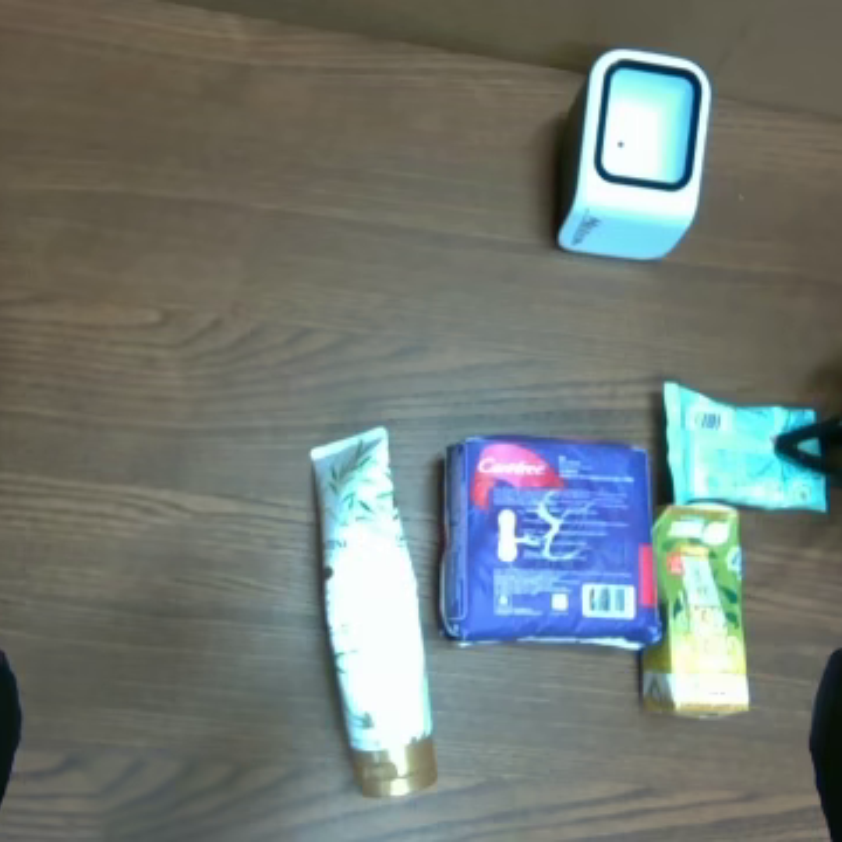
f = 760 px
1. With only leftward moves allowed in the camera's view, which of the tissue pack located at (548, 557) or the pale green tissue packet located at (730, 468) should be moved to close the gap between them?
The pale green tissue packet
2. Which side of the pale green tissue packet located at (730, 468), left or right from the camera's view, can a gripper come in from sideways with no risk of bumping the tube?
Right
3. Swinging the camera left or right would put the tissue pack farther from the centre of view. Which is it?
Left
